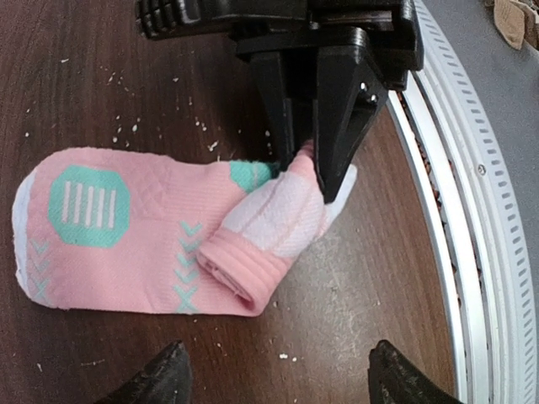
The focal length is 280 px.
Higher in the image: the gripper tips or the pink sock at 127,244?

The pink sock at 127,244

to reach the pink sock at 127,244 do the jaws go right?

No

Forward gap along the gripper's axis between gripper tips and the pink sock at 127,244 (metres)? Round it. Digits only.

0.06

